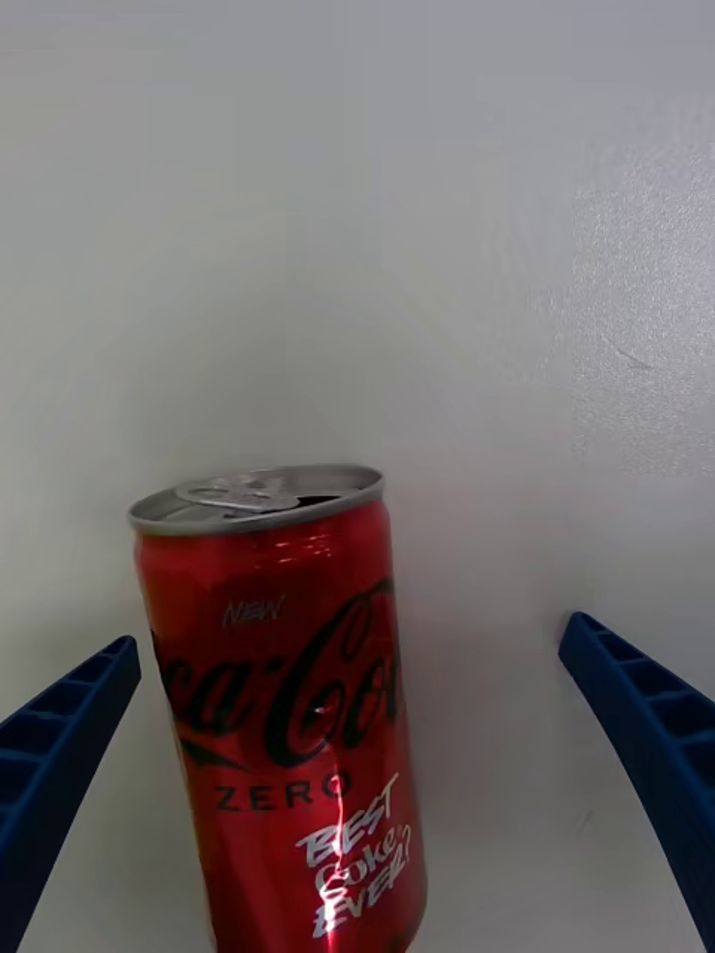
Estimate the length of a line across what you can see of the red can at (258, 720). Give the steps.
Physical size ≈ 4.5 cm
Edge pixels: (176, 731), (402, 701)
Size in pixels = sqrt((402 - 176)^2 + (731 - 701)^2) = 228 px
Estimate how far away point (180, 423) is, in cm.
15.3
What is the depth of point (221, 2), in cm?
12.9
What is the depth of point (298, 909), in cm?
11.0
